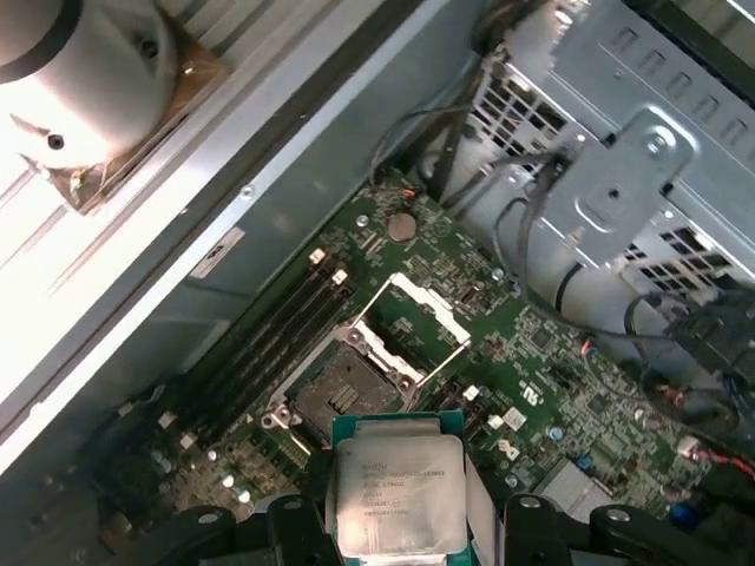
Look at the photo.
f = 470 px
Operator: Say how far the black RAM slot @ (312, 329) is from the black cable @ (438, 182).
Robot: ~5.5 in
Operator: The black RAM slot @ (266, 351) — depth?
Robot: ~12.7 in
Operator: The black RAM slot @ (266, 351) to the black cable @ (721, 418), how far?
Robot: ~12.1 in
